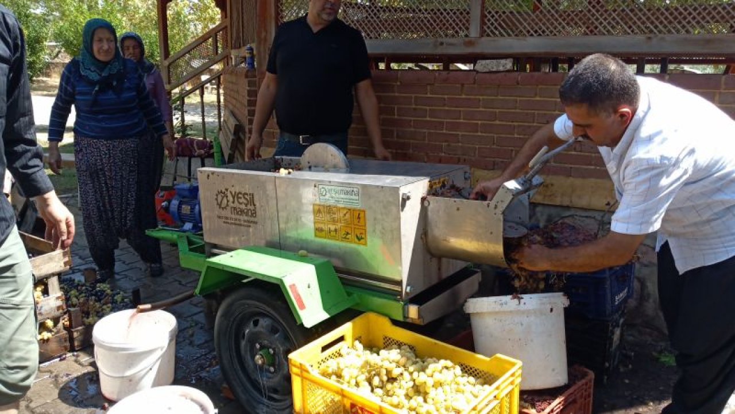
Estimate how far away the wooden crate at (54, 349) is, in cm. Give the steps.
Edge pixels: (39, 353), (69, 341)
Real size ≈ 22.9 cm
Size in pixels = √((69 - 39)² + (353 - 341)²) = 32 px
Focal length ≈ 600 px
Depth = focal length × real size / size in pixels = 600 × 22.9 / 32 = 429.4 cm
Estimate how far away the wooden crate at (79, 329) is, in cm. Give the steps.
Edge pixels: (78, 308), (81, 350)
Real size ≈ 30.2 cm
Size in pixels = √((81 - 78)² + (350 - 308)²) = 42 px
Depth = focal length × real size / size in pixels = 600 × 30.2 / 42 = 431.4 cm
